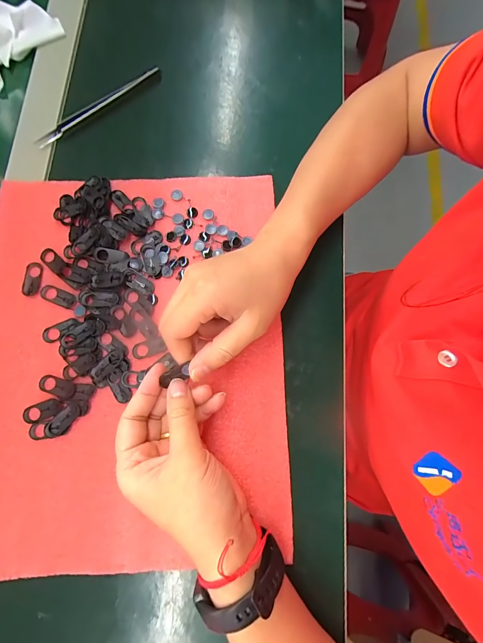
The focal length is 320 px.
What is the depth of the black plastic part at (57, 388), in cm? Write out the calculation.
Edges: (41, 378), (74, 394)
True size across the view: about 3.1 cm
Size in the image = sqrt((74 - 41)^2 + (394 - 378)^2) = 37 px
Distance from the camera = focal length * true size / size in the image = 320 * 3.1 / 37 = 26.8 cm
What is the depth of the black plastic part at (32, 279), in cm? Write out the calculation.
Edges: (36, 262), (27, 296)
True size across the view: about 3.2 cm
Size in the image = sqrt((36 - 27)^2 + (296 - 262)^2) = 35 px
Distance from the camera = focal length * true size / size in the image = 320 * 3.2 / 35 = 29.3 cm
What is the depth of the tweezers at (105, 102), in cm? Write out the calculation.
Edges: (37, 145), (158, 67)
True size across the view: about 15.3 cm
Size in the image = sqrt((158 - 37)^2 + (145 - 67)^2) = 144 px
Distance from the camera = focal length * true size / size in the image = 320 * 15.3 / 144 = 34.0 cm
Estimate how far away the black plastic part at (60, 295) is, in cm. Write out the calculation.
Edges: (40, 289), (76, 303)
True size across the view: about 3.4 cm
Size in the image = sqrt((76 - 40)^2 + (303 - 289)^2) = 39 px
Distance from the camera = focal length * true size / size in the image = 320 * 3.4 / 39 = 27.9 cm
